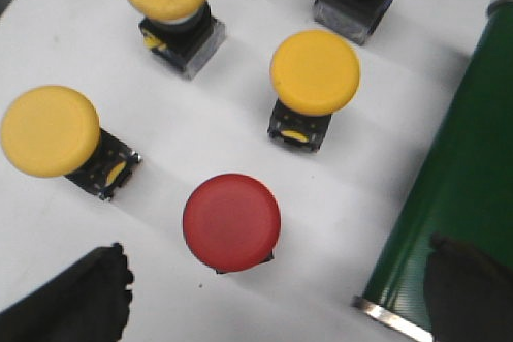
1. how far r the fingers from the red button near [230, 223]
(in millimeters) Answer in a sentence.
The gap from the gripper tips to the red button near [230, 223] is around 83 mm.
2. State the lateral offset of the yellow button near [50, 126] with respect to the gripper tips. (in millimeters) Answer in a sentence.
The side-to-side move that centers the gripper on the yellow button near [50, 126] is 88 mm left.
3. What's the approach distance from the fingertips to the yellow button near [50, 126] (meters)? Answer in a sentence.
In the pointing direction, the distance still to close between the jaws and the yellow button near [50, 126] is 0.100 m.
